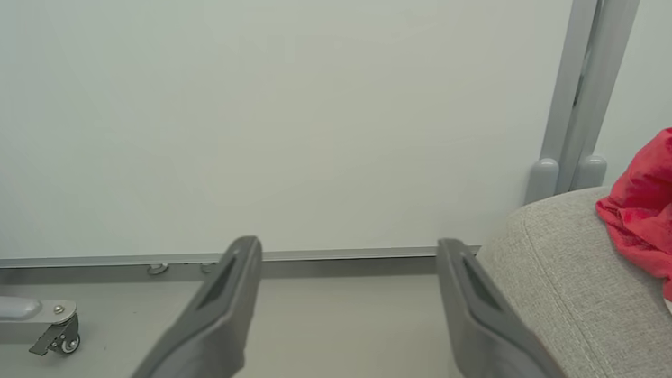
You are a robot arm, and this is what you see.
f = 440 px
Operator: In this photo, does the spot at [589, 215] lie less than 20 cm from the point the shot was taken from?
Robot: No.
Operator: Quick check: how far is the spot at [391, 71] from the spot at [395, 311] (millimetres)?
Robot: 379 mm.
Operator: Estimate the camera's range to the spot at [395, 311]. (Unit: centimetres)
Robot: 71.8 cm.
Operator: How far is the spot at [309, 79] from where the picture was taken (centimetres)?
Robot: 60.3 cm.
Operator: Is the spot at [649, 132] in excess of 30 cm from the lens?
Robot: Yes.
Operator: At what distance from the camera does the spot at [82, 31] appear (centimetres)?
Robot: 57.3 cm.
